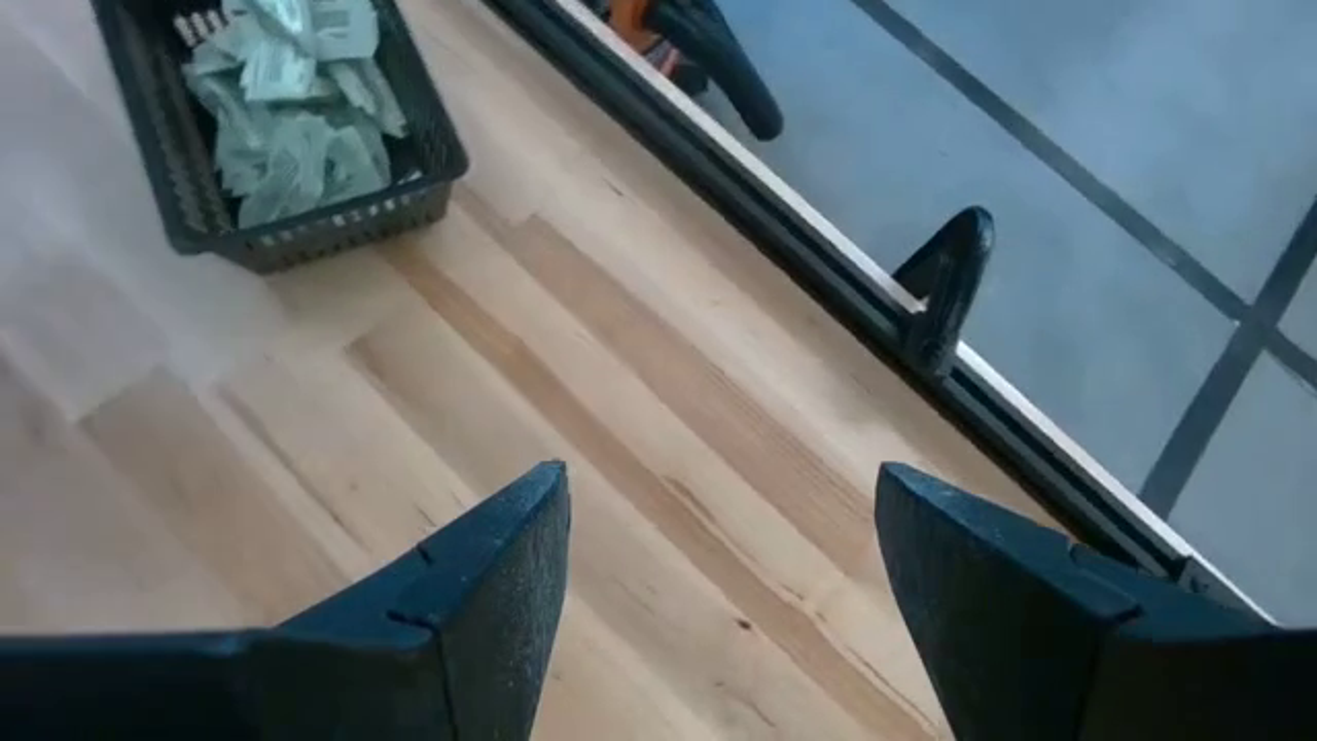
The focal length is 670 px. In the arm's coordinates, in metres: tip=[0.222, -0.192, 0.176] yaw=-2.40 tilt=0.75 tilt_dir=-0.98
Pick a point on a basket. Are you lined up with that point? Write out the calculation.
Basket: at (309, 227)
Where the gripper would land if lowered straight down: (632, 578)
Error right in the picture ≈ -0.135 m
Error up in the picture ≈ 0.125 m
Picture right, in the arm's axes = (cos(yaw), sin(yaw)) = (cos(-2.40), sin(-2.40)) = (-0.737, -0.675)
Picture up, in the arm's axes = (-sin(yaw), cos(yaw)) = (0.675, -0.737)
Move = error right × picture right + error up × picture up = -0.135 × (-0.737, -0.675) + 0.125 × (0.675, -0.737) = (0.184, -0.001) m
New position = tip + move = (0.222, -0.192) + (0.184, -0.001) = (0.406, -0.193) m
Distance to move = √(0.184² + (-0.001)²) = 0.184 m
Lined up (within 0.02 m)? 0.184 ≥ 0.02, so no
